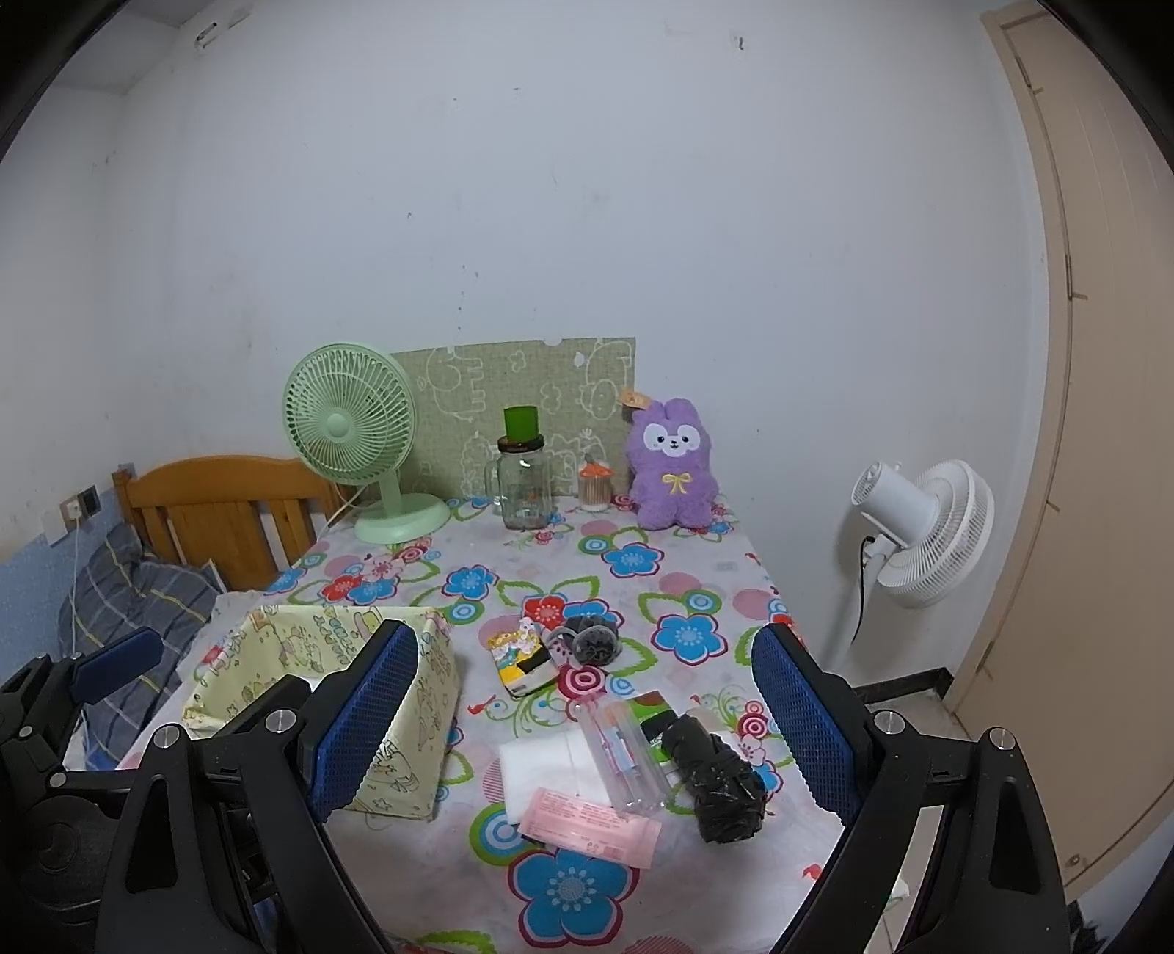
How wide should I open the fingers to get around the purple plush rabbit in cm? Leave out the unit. 12.4
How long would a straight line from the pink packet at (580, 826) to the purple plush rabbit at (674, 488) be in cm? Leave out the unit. 50.9
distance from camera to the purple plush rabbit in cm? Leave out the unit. 67.5
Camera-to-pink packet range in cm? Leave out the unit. 25.1
